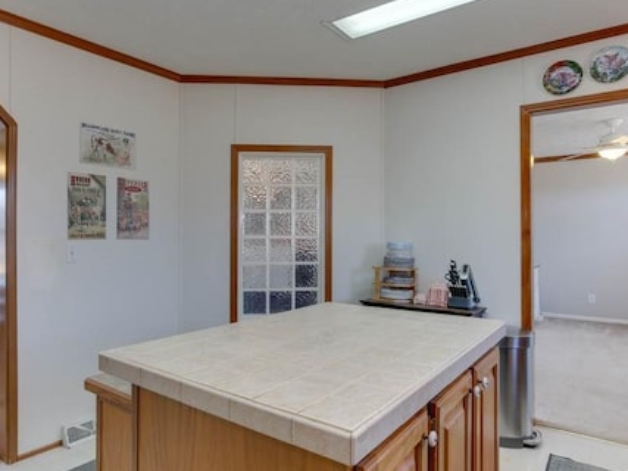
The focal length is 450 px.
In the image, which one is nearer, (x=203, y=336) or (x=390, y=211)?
(x=203, y=336)

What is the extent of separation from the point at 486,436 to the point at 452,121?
2.45 meters

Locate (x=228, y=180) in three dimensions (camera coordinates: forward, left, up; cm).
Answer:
(357, 70, 44)

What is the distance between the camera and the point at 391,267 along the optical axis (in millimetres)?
3605

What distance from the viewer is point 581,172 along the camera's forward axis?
7274mm

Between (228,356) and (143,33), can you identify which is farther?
(143,33)

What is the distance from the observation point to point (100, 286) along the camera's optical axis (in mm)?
2933

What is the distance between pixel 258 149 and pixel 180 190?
0.71 metres

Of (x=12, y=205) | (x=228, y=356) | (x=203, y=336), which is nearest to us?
(x=228, y=356)

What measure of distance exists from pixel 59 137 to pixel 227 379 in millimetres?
2300

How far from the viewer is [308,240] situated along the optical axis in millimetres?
3793

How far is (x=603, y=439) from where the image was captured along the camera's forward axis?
3.16m

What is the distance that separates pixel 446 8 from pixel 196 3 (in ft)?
4.53

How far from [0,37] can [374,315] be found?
8.31ft

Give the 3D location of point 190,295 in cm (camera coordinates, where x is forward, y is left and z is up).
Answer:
(356, 101, -48)

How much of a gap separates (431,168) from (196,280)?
6.75 ft

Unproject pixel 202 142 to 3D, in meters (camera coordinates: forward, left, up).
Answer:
(3.55, 0.91, 0.75)

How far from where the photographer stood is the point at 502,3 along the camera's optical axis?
261 cm

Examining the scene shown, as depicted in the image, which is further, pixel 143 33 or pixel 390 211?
pixel 390 211

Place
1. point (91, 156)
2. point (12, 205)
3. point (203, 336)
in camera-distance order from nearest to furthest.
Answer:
point (203, 336) → point (12, 205) → point (91, 156)

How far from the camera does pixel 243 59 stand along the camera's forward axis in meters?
3.22

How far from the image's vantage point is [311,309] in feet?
7.26

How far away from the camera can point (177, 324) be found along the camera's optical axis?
3531 mm
